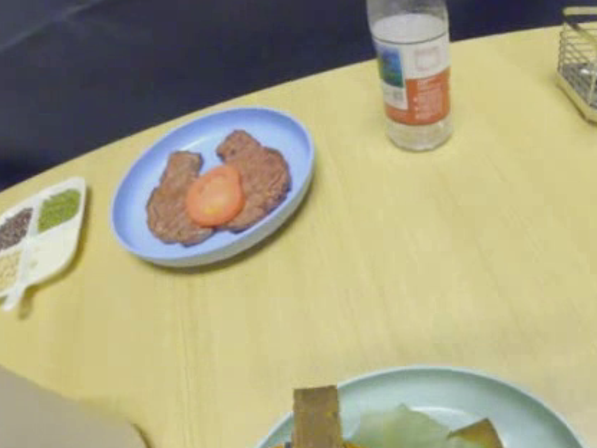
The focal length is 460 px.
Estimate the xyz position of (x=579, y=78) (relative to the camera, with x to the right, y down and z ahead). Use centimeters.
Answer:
(28.4, -17.8, 38.9)

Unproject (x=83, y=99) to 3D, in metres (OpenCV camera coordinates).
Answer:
(-0.331, -0.222, 0.633)

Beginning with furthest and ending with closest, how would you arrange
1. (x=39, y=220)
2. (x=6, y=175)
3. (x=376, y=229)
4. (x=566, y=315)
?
(x=6, y=175) > (x=39, y=220) > (x=376, y=229) > (x=566, y=315)

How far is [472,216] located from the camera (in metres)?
0.36

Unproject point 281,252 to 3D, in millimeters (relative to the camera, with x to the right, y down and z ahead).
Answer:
(-14, 27, 392)

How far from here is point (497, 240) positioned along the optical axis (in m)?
0.34

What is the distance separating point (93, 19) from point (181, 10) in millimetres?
128

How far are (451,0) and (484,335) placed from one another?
23.95 inches

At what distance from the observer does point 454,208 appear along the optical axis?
376 millimetres

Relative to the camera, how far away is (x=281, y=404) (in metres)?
0.29

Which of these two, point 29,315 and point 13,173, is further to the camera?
point 13,173

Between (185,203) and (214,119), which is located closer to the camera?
(185,203)

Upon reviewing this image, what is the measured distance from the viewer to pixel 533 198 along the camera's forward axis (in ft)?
1.18

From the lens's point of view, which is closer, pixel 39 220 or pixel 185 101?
pixel 39 220

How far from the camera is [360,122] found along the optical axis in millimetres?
488

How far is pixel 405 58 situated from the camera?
0.35 meters

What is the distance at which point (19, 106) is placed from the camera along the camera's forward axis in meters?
0.60

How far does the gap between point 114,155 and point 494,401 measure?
1.773 feet

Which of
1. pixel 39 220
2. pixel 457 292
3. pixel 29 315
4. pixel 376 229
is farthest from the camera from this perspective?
pixel 39 220

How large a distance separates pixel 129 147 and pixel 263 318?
36.1cm

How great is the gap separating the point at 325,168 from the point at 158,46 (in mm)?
366

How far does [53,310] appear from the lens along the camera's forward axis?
0.41 meters

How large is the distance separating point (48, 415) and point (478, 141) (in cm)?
43.5
